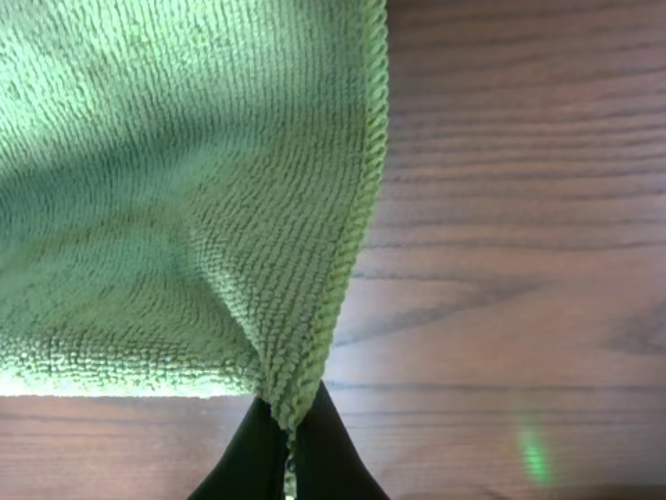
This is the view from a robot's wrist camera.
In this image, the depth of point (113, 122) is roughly 11 cm.
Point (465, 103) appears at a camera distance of 12 cm.
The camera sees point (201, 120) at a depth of 11 cm.
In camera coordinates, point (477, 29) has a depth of 11 cm.
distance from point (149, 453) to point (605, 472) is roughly 24 cm
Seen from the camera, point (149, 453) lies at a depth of 23 cm.
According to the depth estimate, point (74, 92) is 11 cm from the camera.
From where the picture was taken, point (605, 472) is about 25 cm away.
